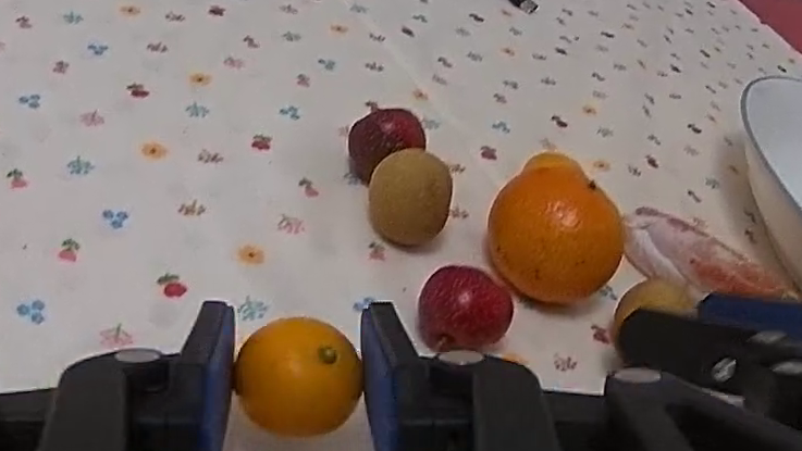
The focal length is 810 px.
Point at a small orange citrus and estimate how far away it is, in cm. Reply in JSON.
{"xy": [297, 375], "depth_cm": 13.6}
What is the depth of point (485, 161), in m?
0.295
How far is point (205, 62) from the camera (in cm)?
29.7
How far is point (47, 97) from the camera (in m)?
0.256
